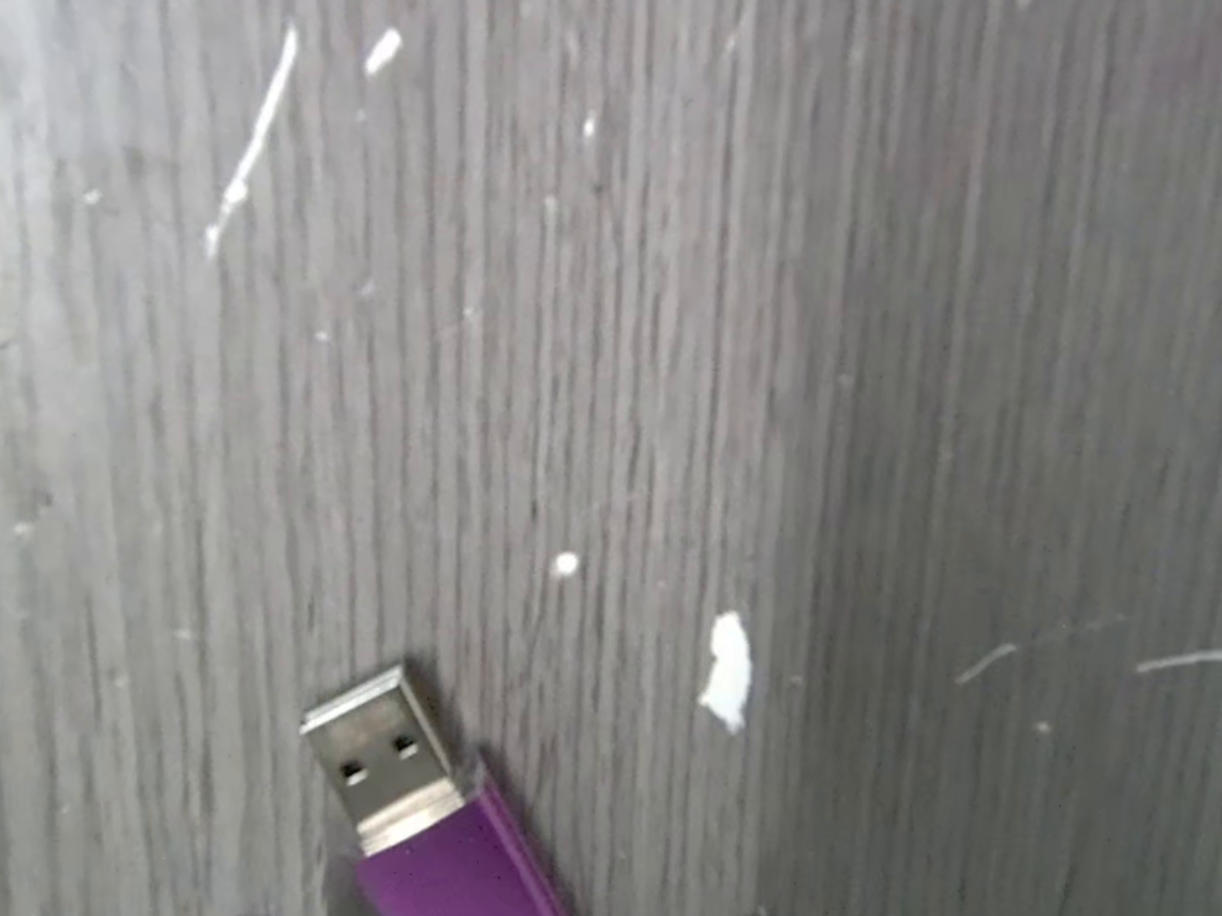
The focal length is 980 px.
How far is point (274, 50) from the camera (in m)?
0.090
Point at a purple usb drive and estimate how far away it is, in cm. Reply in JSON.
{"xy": [455, 883], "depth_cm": 10.4}
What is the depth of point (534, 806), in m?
0.109
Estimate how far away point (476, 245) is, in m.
0.096
